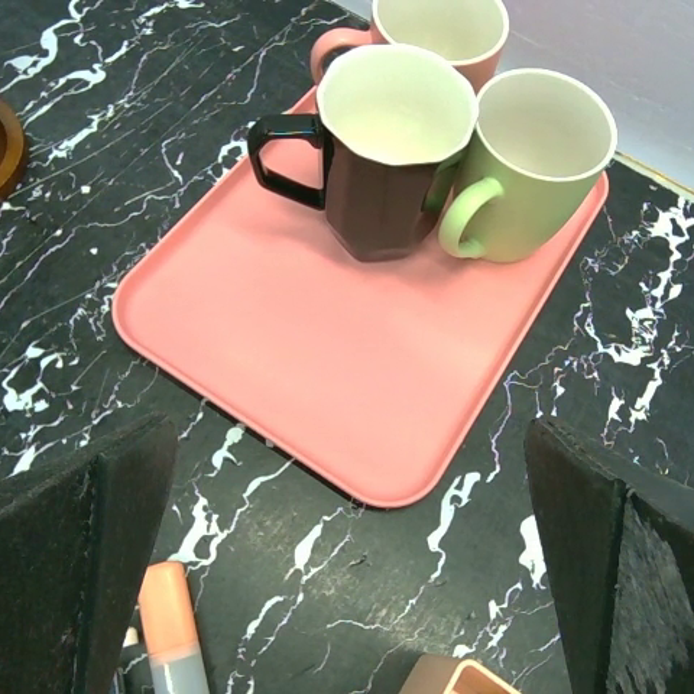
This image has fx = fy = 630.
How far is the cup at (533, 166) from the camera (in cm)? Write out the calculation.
Actual span ≈ 11.2 cm
Edges: (505, 260), (561, 74)
Span in pixels = √((561 - 505)² + (260 - 74)²) = 194 px
Depth = focal length × actual span / span in pixels = 630 × 11.2 / 194 = 36.4 cm
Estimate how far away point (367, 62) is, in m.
0.328
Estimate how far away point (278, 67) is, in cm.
47.5
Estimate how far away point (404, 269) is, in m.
0.412
